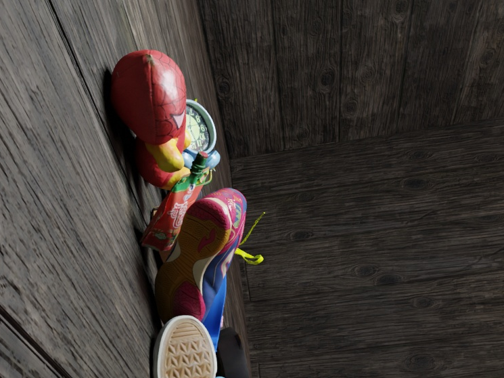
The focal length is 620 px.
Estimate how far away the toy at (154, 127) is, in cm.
83.9
